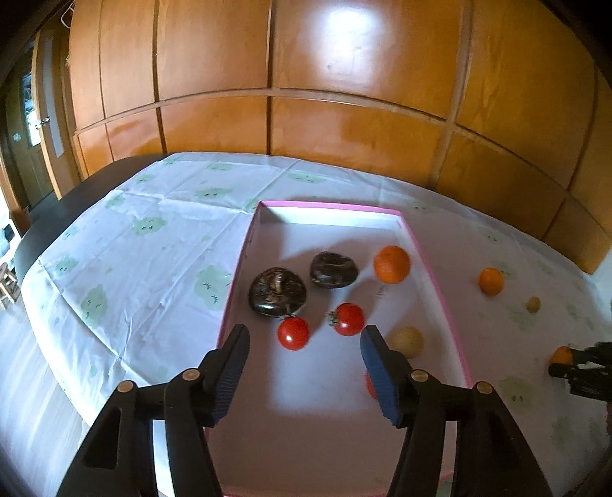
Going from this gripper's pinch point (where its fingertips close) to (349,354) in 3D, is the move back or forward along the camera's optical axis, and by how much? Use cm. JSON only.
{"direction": "forward", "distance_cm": 4.8}

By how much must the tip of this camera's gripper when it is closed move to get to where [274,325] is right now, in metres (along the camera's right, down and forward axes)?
(-0.025, 0.015, 0.063)

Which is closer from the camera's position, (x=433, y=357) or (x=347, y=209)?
(x=433, y=357)

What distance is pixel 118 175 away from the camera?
455 millimetres

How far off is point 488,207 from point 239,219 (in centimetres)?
52.8

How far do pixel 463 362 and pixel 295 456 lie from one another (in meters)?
0.144

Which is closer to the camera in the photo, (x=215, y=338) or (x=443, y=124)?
(x=215, y=338)

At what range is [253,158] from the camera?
47.1 centimetres

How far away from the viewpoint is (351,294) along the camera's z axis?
0.728 feet

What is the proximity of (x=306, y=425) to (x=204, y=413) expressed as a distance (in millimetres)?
105

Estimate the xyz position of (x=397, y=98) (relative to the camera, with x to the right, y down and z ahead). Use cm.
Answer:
(17.9, -32.4, 33.9)

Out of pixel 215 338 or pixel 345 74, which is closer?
pixel 215 338

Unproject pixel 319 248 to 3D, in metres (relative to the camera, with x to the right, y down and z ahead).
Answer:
(0.018, -0.021, 0.266)

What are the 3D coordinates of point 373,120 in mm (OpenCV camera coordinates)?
(139, -291, 388)

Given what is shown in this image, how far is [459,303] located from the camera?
22.6cm

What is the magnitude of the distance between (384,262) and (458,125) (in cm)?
37.7

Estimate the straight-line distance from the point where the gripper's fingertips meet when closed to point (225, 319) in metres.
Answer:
0.069

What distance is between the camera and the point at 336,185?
1.277ft

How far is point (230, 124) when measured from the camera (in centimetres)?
47.8

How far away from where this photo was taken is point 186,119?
489mm

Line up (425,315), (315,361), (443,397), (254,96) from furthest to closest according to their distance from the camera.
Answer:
(254,96), (425,315), (315,361), (443,397)

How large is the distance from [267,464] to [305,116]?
1.795 feet

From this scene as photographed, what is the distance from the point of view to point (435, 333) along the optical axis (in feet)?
0.619

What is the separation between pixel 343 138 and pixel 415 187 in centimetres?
18.1

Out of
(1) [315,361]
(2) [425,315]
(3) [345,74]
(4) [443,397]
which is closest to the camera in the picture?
(4) [443,397]

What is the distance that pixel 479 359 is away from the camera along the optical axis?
176 mm

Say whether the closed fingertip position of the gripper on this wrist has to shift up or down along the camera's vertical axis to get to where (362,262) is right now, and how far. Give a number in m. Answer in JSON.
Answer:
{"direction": "up", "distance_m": 0.039}
